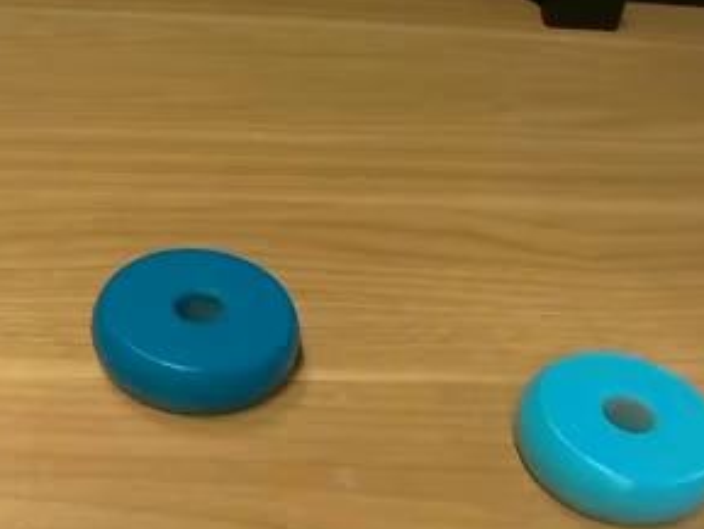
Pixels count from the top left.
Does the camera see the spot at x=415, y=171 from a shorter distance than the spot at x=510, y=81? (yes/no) Yes
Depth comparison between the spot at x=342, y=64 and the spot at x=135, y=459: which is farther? spot at x=342, y=64
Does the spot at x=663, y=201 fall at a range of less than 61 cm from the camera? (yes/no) Yes
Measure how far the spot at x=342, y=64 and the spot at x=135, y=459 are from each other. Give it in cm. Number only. 29.7
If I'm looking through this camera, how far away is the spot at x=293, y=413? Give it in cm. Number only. 29.9
